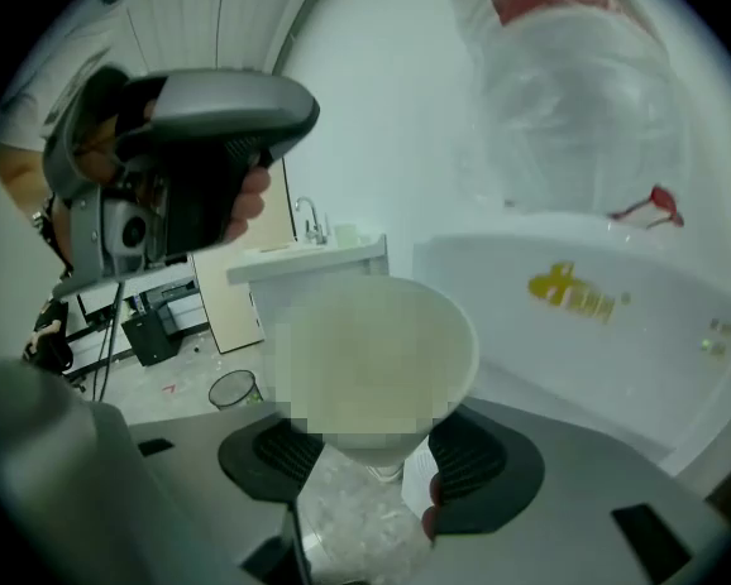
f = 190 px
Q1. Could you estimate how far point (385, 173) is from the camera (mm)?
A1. About 551 mm.

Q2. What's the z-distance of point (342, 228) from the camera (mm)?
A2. It's roughly 631 mm from the lens.

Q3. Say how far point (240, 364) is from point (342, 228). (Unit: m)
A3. It's about 1.306 m.

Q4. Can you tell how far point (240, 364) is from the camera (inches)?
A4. 49.4 in from the camera.

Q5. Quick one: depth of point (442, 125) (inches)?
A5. I'd estimate 13.8 in.

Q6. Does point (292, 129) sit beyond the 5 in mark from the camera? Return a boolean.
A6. false

